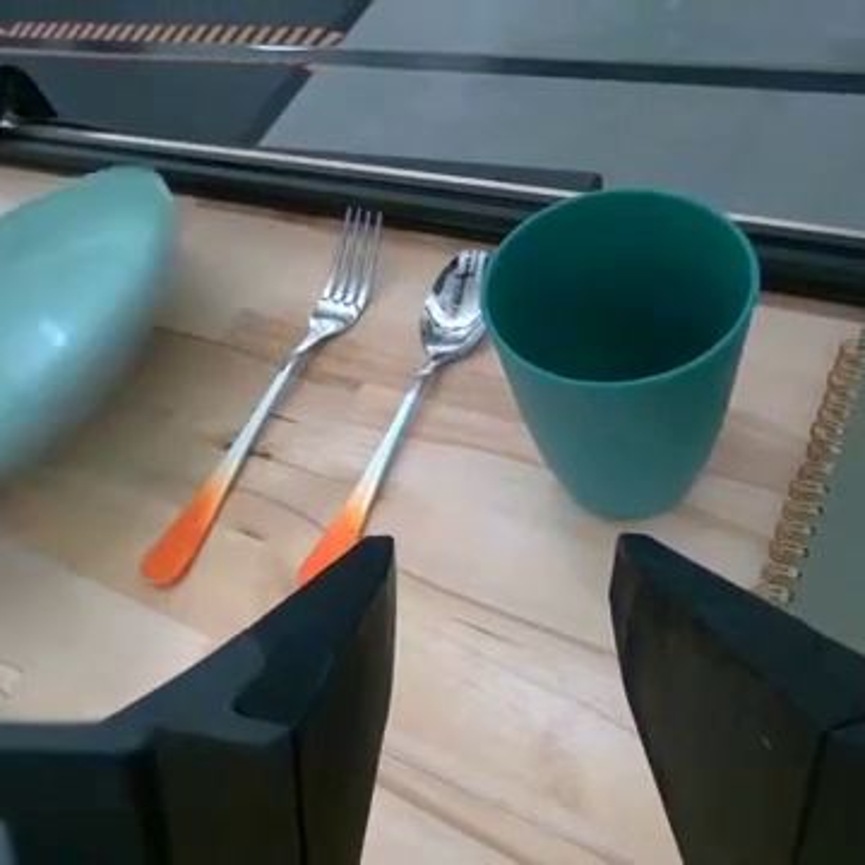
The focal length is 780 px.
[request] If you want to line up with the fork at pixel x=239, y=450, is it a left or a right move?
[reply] Left
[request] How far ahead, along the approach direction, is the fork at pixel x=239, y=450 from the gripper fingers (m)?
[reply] ~0.235 m
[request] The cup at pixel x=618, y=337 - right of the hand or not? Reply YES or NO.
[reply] YES
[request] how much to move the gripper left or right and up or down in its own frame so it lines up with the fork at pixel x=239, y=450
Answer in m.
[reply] 0.100 m left, 0.074 m down
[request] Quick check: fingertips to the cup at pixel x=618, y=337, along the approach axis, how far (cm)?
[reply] ~17.9 cm
